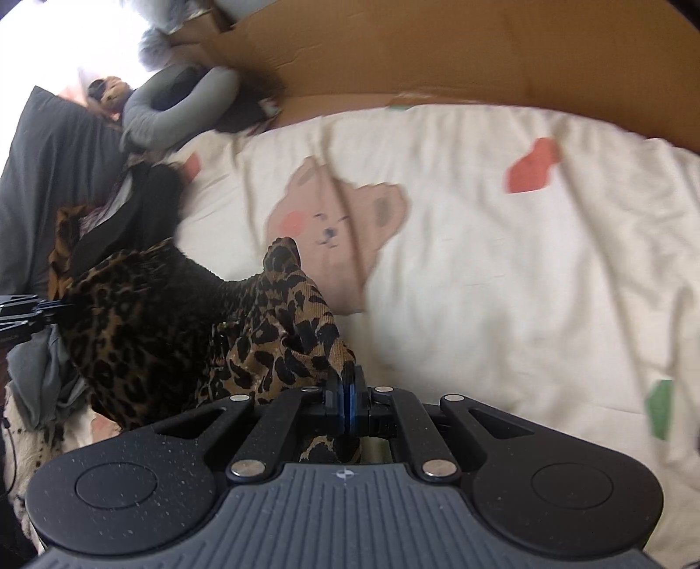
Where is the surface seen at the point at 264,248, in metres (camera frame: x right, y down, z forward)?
(-0.102, -0.060, 0.387)

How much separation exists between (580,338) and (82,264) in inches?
27.15

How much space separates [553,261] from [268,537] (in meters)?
0.26

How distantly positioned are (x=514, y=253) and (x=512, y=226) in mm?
28

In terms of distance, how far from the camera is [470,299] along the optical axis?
244 mm

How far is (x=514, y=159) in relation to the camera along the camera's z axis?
0.27 m

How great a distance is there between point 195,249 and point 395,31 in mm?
441

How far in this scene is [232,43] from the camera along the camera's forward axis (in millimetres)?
499

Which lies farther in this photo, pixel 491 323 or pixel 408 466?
pixel 491 323

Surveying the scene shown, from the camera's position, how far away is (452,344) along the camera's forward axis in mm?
235

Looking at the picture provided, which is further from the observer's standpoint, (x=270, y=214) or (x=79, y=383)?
(x=79, y=383)

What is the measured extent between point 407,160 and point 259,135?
0.34 metres

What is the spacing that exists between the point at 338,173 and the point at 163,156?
18.46 inches

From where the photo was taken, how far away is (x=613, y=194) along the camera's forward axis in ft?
0.67

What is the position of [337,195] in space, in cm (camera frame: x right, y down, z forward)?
(-1.3, -11.6, 36.0)

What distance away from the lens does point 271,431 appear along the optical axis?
7.2cm

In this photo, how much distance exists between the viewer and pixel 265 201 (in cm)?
43.0

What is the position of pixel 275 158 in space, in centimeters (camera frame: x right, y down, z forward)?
(-11.4, -21.7, 46.8)

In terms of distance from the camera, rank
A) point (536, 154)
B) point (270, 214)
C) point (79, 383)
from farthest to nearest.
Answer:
point (79, 383), point (270, 214), point (536, 154)

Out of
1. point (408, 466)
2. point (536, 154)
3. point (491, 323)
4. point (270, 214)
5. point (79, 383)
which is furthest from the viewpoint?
point (79, 383)

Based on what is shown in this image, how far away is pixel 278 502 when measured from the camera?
0.05 m

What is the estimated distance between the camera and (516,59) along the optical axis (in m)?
0.26

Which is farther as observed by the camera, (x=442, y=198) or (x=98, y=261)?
(x=98, y=261)
